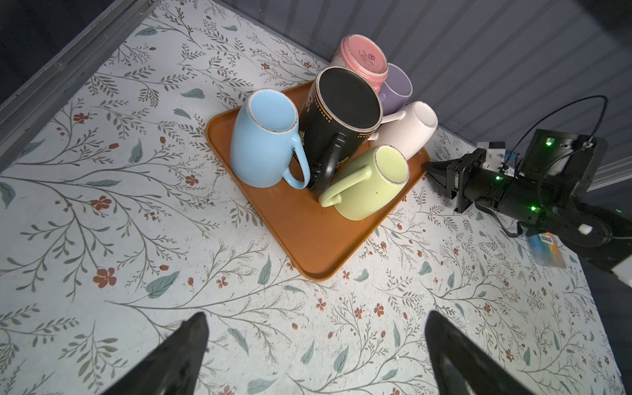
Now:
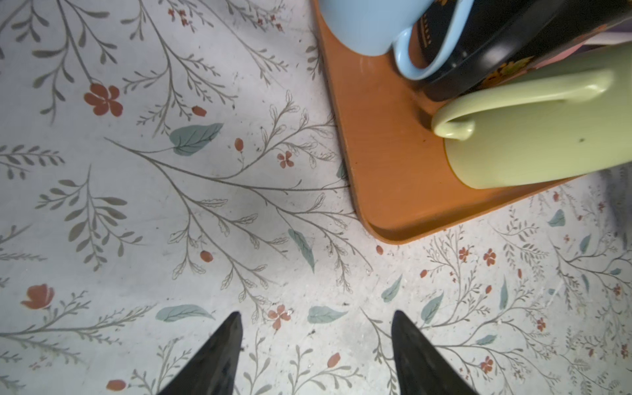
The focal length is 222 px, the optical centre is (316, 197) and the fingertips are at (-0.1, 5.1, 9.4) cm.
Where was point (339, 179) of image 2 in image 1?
[259, 285]
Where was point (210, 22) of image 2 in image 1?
[169, 214]
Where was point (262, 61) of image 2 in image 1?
[202, 226]
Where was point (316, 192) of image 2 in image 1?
[245, 298]
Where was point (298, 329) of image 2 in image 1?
out of view
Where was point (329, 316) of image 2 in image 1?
[263, 385]
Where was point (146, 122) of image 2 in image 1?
[131, 283]
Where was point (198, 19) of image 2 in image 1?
[162, 214]
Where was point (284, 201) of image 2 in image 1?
[223, 310]
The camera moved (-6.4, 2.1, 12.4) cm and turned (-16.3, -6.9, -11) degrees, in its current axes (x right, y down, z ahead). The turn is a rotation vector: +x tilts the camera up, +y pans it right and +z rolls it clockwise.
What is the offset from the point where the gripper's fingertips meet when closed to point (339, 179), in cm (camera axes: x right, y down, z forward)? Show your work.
Same point in image 1: (259, 285)
Lens distortion: small
Corrected for the turn = (259, 285) rotated by (16.3, 6.9, 11) degrees = (281, 208)
Shift in x = 281 - 339 = -58 px
Pixels from centre = 281 - 316 = -35 px
Depth = (focal length * move right - pixels from centre * move ahead) / shift = (222 * (-6.4) - (-35) * 12.4) / (-58) = (-1420.8 - (-434)) / (-58) = -986.8 / (-58) = 17.0 cm
Right of the camera = (x - centre x) * depth / focal length = (339 - 316) * 17.0 / 222 = 1.8 cm
Down from the camera = (y - centre y) * depth / focal length = (179 - 197) * 17.0 / 222 = -1.4 cm
From the fingertips = (right, down, depth) - fingertips = (1.8, -1.4, 17.0) - (-0.1, 5.1, 9.4) = (1.9, -6.5, 7.6) cm
Would the fingertips close on that exact spot? no
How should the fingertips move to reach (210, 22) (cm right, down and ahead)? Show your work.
Same point in image 1: (169, 214)
Lens distortion: small, but non-square pixels can throw off triangulation
Depth ~ 15.0 cm
Right of the camera ~ -7.2 cm
Down from the camera ~ -11.1 cm
From the fingertips = (right, down, depth) - fingertips = (-7.2, -11.1, 15.0) - (-0.1, 5.1, 9.4) = (-7.1, -16.2, 5.6) cm
Would the fingertips close on that exact spot? no
